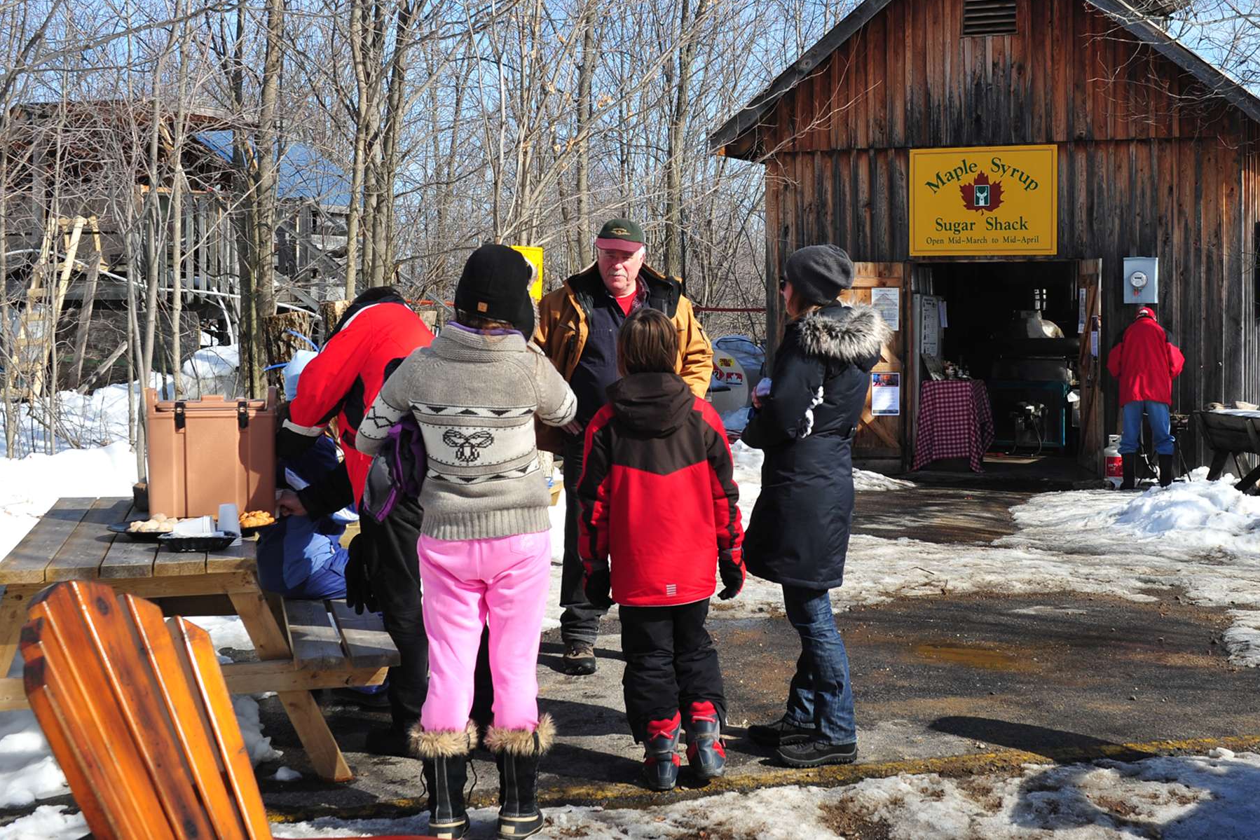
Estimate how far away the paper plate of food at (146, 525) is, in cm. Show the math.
Opposite edges: (114, 532), (175, 518)
Real size ≈ 19.1 cm
Size in the image = sqrt((175 - 114)^2 + (532 - 518)^2) = 63 px
Focal length ≈ 1360 px
Depth = focal length * real size / size in the image = 1360 * 19.1 / 63 = 412.3 cm
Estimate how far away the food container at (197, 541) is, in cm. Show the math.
Opposite edges: (160, 541), (236, 538)
Real size ≈ 23.3 cm
Size in the image = sqrt((236 - 160)^2 + (541 - 538)^2) = 76 px
Depth = focal length * real size / size in the image = 1360 * 23.3 / 76 = 416.9 cm
